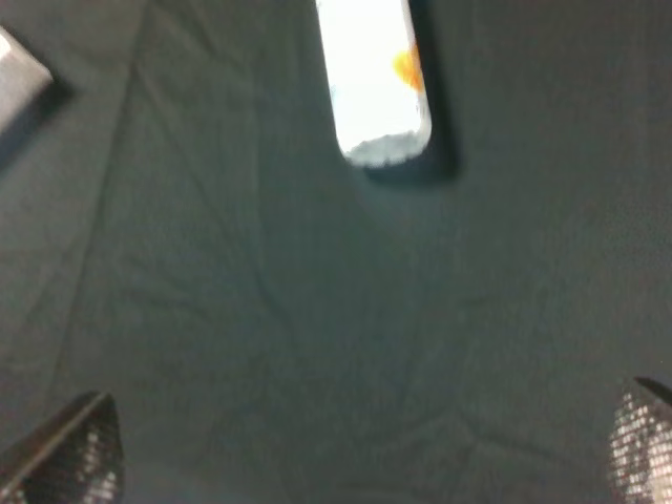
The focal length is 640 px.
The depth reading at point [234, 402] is 14.4 in.
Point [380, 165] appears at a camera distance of 15.1 in.
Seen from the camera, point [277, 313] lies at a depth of 14.7 in.
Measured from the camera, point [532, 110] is 15.0 in away.
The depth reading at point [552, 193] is 14.6 in.
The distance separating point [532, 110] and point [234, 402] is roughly 9.6 in.
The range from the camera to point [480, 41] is 15.4 in.
